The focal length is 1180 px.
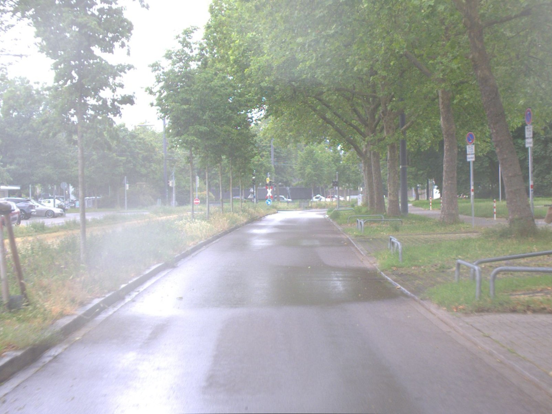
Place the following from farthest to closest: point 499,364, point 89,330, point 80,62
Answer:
point 80,62 → point 89,330 → point 499,364

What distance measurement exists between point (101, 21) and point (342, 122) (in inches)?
2103

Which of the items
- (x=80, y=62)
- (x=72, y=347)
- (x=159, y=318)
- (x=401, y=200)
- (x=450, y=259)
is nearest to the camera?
(x=72, y=347)

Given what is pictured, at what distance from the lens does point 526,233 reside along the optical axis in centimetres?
2831

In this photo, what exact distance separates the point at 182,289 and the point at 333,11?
15.6 meters

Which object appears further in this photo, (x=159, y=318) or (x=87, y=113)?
(x=87, y=113)

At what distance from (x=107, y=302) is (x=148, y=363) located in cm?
477

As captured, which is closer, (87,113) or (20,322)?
(20,322)

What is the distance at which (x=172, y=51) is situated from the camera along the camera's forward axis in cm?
4095

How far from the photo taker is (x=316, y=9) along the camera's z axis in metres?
28.6

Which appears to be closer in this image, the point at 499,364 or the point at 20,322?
the point at 499,364

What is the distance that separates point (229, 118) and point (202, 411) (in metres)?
40.0

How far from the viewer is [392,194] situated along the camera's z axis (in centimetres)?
6455

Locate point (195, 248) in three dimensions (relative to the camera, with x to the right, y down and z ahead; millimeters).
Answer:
(-1860, 946, 27404)

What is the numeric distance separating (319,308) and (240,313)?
118 centimetres

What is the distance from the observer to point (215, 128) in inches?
1570

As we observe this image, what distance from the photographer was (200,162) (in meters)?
41.0

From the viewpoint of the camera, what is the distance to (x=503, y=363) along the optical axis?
35.2ft

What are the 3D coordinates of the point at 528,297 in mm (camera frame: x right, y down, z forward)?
(3313, 1186, 15513)

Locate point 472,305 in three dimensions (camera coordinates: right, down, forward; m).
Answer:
(2.49, 1.24, 14.99)

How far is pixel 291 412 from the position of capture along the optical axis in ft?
26.9

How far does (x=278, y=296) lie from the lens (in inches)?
690

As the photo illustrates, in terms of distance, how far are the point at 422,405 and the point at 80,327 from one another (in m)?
5.24
